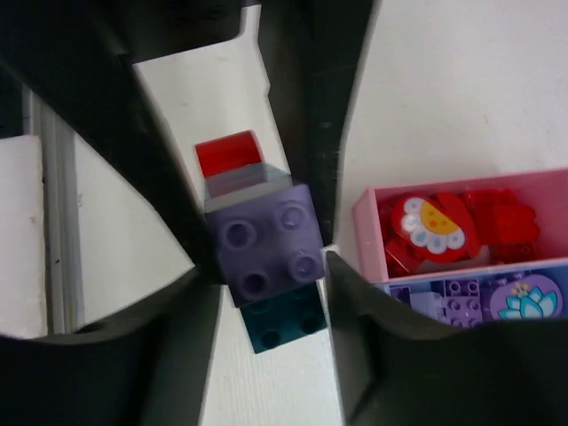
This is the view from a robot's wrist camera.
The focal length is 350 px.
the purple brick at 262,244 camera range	10.4 cm
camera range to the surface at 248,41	37.9 cm
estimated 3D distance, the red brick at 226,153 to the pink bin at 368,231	14.9 cm
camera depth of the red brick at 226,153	18.1 cm
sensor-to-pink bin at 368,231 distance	28.5 cm
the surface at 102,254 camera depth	33.1 cm
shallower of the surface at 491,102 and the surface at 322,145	the surface at 322,145
